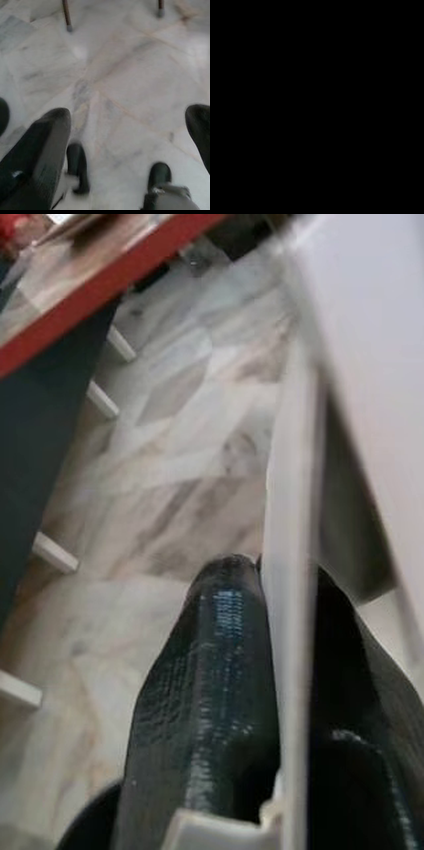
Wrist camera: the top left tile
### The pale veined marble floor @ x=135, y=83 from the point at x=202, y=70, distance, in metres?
0.241 metres

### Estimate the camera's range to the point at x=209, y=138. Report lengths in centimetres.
7.7 centimetres

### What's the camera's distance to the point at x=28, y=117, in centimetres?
78.1 centimetres

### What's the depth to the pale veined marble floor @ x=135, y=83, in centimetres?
66.7 centimetres

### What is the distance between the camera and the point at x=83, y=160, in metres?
0.609 metres

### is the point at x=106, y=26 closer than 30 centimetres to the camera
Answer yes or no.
No

